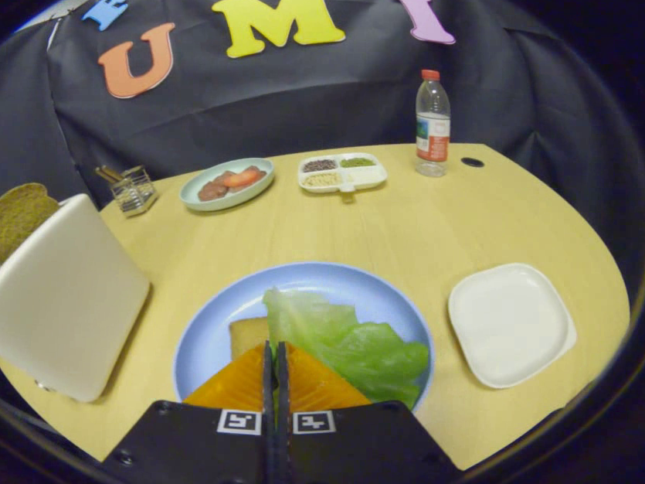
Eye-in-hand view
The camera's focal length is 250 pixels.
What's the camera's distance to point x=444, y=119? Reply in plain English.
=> That's 34.7 cm.
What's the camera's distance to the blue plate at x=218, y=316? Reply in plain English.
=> That's 20.1 cm.
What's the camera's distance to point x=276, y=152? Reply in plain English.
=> That's 70.9 cm.
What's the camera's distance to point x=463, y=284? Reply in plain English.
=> That's 22.4 cm.
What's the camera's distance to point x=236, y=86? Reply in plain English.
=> That's 55.6 cm.
